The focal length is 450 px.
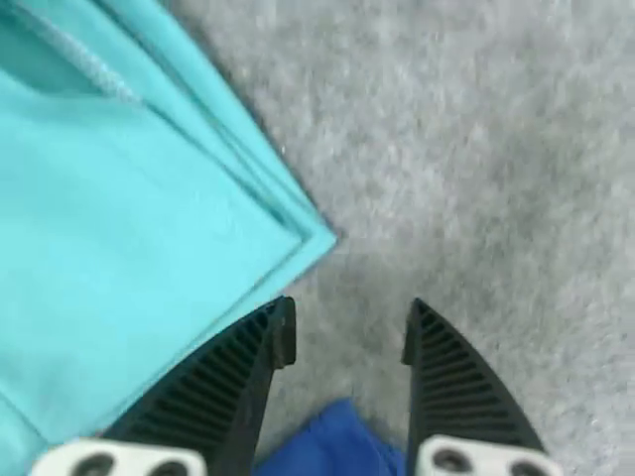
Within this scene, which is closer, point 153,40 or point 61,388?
point 153,40

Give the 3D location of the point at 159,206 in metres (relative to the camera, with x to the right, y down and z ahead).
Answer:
(-0.052, -0.010, 0.137)

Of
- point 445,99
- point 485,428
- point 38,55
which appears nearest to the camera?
point 485,428

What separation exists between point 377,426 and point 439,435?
11.6cm

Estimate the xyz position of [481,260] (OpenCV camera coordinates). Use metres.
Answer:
(0.058, 0.008, 0.168)

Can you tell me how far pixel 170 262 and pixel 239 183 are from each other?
3.4 centimetres

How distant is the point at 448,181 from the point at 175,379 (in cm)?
10.7

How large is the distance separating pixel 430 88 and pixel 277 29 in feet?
0.164

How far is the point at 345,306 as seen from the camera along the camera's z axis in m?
0.164

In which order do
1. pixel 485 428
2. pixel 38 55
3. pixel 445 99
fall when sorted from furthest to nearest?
pixel 445 99, pixel 38 55, pixel 485 428

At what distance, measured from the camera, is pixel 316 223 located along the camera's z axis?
0.150 metres

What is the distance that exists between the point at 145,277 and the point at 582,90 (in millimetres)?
158

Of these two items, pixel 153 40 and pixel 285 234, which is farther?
pixel 285 234

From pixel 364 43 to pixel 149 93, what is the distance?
63mm

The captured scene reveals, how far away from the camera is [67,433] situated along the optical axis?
160 millimetres

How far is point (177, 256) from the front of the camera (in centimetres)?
14.4

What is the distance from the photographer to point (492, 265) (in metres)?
0.170

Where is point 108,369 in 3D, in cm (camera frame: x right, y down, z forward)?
(-7.5, 4.5, 15.4)

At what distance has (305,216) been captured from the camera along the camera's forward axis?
5.84 inches

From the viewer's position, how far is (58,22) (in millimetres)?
115

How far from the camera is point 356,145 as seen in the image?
5.63 inches

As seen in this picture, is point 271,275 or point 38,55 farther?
point 271,275

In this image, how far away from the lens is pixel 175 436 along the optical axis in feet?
0.264
